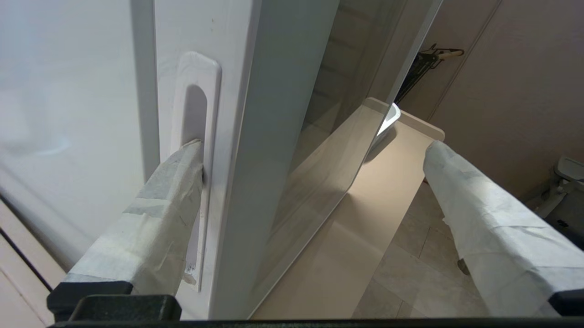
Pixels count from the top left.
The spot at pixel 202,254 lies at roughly 17cm from the camera.
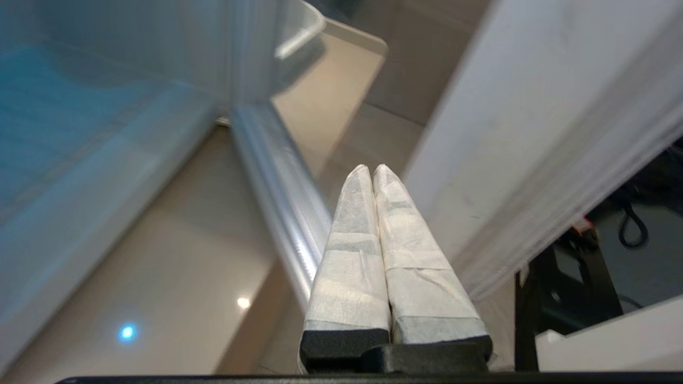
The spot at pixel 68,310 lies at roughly 29cm from the camera.
